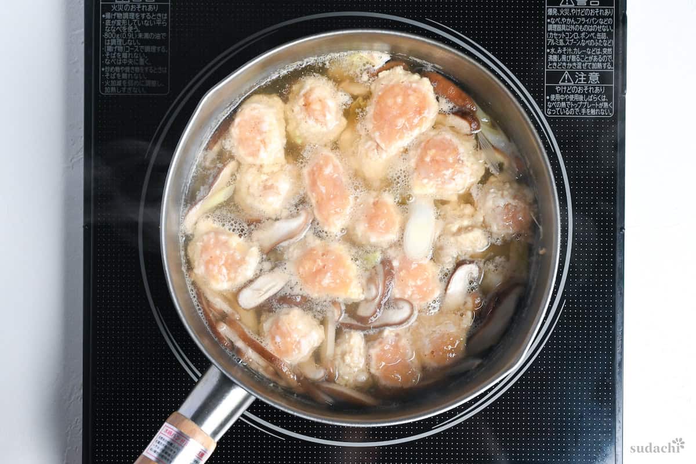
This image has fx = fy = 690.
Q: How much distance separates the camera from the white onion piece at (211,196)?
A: about 37.0 cm
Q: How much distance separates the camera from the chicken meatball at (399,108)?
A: about 35.9 cm
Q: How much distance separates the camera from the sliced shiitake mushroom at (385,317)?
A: about 36.8 cm
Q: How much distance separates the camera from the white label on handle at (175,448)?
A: about 31.9 cm
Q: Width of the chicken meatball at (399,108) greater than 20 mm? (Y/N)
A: Y
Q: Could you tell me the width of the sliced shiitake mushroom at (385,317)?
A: about 1.2 cm
